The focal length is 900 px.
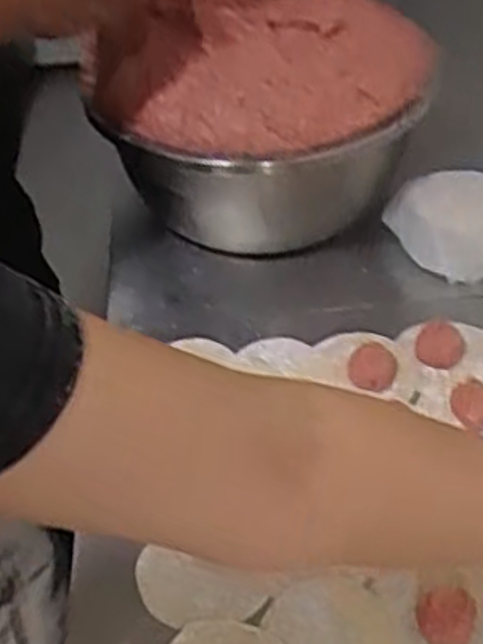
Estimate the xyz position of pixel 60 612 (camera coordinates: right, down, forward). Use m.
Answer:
(-0.193, 0.309, 0.941)

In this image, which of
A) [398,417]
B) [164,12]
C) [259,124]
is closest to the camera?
[398,417]

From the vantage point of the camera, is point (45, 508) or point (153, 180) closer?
point (45, 508)

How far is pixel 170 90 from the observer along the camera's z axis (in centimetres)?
71.0

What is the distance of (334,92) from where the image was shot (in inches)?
27.37

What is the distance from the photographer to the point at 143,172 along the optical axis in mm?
780

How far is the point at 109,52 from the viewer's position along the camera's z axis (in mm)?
682

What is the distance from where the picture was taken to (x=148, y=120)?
2.289 feet

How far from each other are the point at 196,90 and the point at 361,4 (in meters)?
0.167

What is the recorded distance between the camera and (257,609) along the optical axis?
1.732 ft

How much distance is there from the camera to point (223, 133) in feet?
2.232

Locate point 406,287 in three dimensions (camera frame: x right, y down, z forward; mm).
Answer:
(136, -28, 748)

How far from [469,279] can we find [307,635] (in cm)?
32.7

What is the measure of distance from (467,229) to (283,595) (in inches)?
12.97

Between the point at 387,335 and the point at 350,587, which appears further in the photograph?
the point at 387,335

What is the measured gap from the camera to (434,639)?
50.3cm

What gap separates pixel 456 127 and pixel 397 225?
0.567 feet

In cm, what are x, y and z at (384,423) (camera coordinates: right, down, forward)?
(6.1, 4.3, 38.1)

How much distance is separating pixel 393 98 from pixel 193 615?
1.311 feet

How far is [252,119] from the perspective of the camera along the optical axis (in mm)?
675

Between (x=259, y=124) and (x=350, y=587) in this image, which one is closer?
(x=350, y=587)

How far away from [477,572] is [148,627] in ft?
0.650

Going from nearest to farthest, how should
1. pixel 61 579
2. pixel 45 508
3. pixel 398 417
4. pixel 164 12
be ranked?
pixel 45 508, pixel 398 417, pixel 164 12, pixel 61 579
